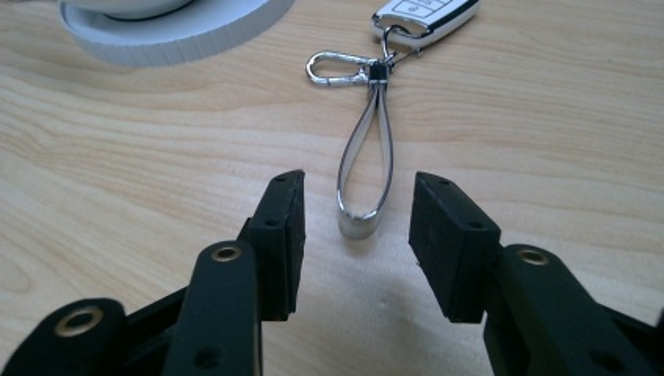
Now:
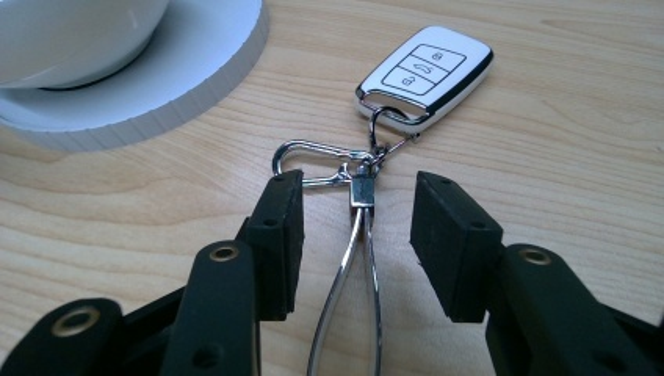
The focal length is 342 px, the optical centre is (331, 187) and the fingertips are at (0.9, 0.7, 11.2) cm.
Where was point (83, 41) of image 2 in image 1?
out of view
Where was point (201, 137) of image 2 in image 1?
[246, 56]
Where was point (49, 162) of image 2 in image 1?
[123, 73]
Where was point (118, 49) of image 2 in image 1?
out of view
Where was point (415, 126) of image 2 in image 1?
[418, 39]
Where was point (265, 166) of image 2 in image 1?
[300, 73]
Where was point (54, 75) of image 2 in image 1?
[123, 3]
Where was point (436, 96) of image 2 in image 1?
[435, 18]
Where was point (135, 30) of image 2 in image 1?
out of view
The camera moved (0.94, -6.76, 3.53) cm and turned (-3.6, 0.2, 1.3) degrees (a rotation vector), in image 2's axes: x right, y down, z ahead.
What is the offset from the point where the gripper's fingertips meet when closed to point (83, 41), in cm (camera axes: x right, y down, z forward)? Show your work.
In image 1: out of view, so can't triangulate
Estimated depth ≈ 14.0 cm
Right of the camera ≈ -10.3 cm
Down from the camera ≈ -6.1 cm
From the fingertips = (right, down, depth) - fingertips = (-10.3, -6.1, 14.0) - (0.9, 0.7, 11.2) = (-11.2, -6.8, 2.8) cm
Between the fingers? no
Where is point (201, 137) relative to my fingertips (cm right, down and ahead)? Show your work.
In image 1: (246, 56)
Lens distortion: small
With the camera's turn undone = (246, 56) rotated by (3.6, -0.2, -1.3) degrees = (239, 33)
Shift in y = 33 - 137 = -104 px
Pixels from centre = 33 - 187 = -154 px
Depth = (focal length × move down - pixels from centre × move ahead) / shift = (342 × (-6.76) - (-154) × 3.53) / (-104) = (-2311.92 - (-543.62)) / (-104) = -1768.3 / (-104) = 17.0 cm
Right of the camera = (x - centre x) × depth / focal length = (201 - 331) × 17.0 / 342 = -6.5 cm
Down from the camera = (y - centre y) × depth / focal length = (137 - 187) × 17.0 / 342 = -2.5 cm
From the fingertips = (right, down, depth) - fingertips = (-6.5, -2.5, 17.0) - (0.9, 0.7, 11.2) = (-7.4, -3.2, 5.8) cm
Between the fingers? no
